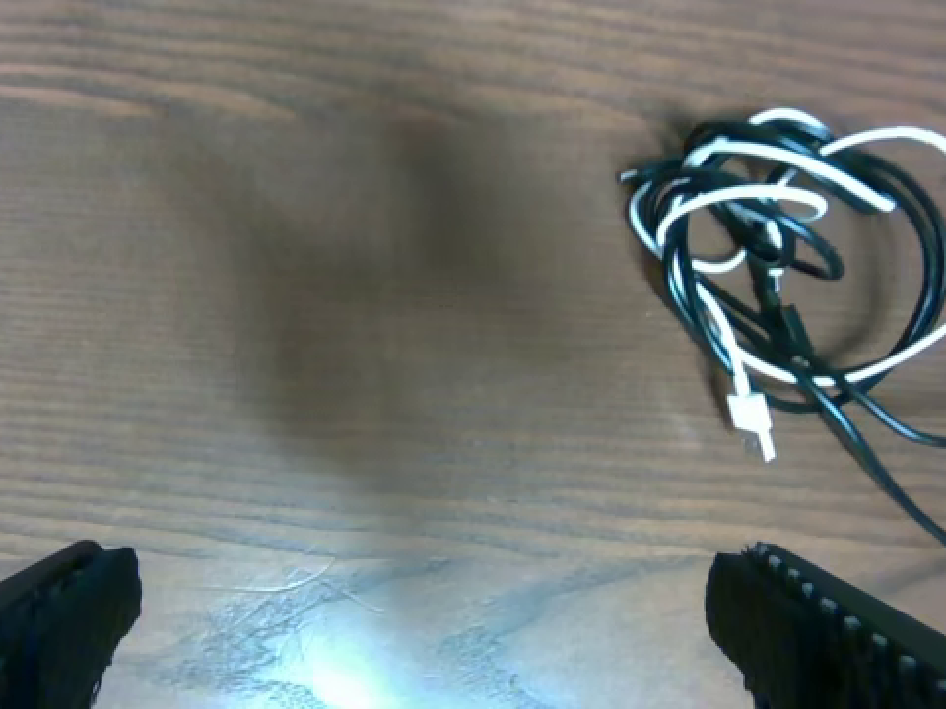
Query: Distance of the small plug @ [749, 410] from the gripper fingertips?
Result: Close to 0.180 meters.
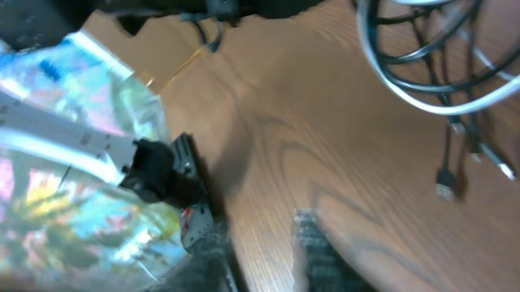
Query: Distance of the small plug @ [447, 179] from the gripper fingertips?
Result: Close to 0.303 meters.
